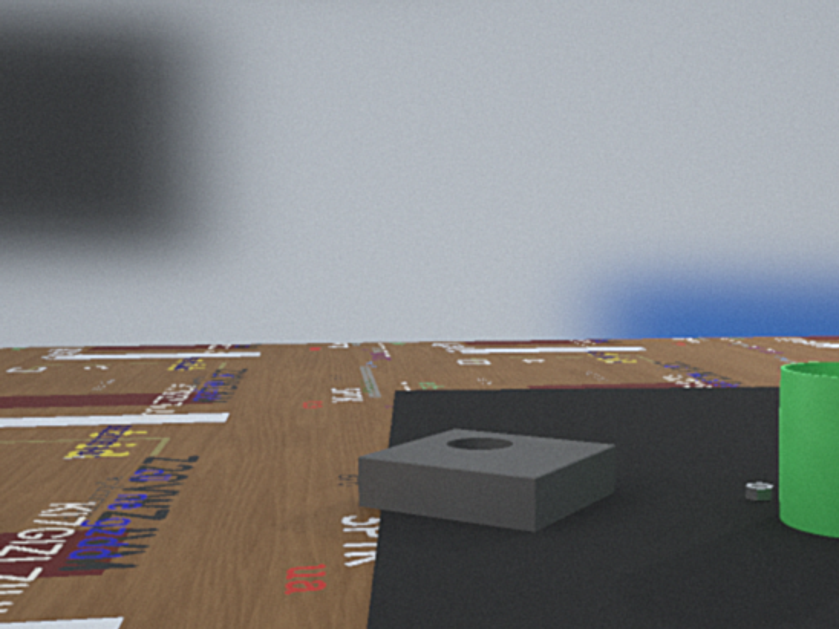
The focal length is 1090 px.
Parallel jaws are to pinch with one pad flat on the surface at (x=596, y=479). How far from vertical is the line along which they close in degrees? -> 90°.
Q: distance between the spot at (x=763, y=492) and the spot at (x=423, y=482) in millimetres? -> 134mm.
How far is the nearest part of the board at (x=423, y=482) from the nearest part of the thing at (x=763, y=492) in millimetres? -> 52mm.
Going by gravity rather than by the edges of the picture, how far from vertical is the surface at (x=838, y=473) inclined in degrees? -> 2°.
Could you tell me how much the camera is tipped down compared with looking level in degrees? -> 4°.
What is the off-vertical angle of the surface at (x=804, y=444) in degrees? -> 1°.
